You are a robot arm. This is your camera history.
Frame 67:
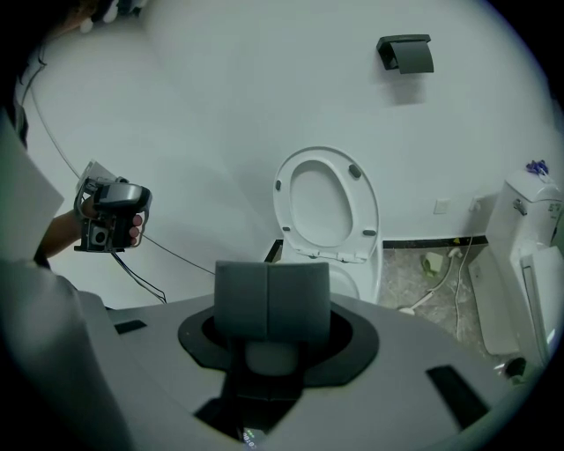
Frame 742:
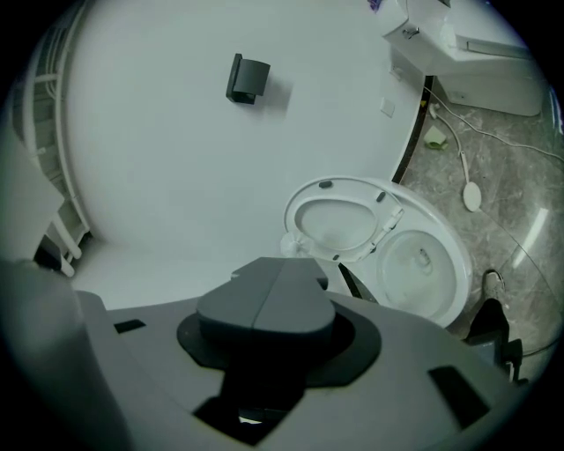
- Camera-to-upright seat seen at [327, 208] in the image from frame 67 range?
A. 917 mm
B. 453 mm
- B.
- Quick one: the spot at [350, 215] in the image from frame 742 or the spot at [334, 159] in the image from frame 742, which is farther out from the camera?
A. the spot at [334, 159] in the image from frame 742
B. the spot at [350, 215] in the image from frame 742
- A.
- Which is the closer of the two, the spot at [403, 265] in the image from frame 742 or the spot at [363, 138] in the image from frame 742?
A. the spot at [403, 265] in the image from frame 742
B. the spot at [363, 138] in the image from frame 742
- A.
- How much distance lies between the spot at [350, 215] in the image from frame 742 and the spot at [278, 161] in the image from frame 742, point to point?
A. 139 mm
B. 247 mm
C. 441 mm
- C.
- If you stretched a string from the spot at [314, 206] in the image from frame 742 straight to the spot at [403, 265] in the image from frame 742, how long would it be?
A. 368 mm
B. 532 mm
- B.
